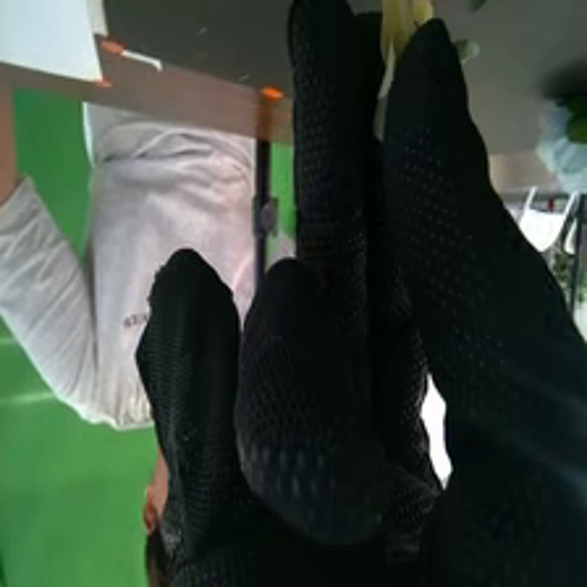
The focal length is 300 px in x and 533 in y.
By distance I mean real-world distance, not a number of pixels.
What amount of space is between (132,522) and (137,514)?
21 millimetres

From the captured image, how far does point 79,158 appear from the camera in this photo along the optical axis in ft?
2.83

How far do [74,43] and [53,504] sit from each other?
1.07 metres

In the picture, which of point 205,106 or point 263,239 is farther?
point 263,239

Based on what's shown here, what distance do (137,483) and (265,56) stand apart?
1.11 meters

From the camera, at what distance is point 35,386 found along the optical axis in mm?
891

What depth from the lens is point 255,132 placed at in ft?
1.10

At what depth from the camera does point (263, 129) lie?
328 mm

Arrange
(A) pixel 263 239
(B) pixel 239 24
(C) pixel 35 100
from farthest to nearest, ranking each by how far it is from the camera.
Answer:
(C) pixel 35 100 → (A) pixel 263 239 → (B) pixel 239 24

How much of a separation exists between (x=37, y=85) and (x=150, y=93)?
0.293 feet

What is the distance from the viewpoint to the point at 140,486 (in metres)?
1.05

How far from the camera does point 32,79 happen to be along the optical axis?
238 mm

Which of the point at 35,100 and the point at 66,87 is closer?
the point at 66,87

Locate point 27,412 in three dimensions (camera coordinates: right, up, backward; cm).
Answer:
(-81.0, -20.6, -88.5)

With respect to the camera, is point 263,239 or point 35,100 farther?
point 35,100

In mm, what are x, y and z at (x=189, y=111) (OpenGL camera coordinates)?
(-104, 99, -288)

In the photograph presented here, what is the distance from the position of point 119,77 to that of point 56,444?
999 mm

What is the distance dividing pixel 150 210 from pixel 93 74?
347 mm

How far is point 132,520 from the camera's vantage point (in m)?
1.04

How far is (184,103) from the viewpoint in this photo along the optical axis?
272 millimetres

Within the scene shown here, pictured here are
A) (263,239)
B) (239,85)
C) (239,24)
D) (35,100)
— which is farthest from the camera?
(35,100)

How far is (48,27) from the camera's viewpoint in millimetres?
174

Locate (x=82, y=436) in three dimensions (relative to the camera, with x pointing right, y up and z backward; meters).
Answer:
(-0.697, -0.267, -0.957)
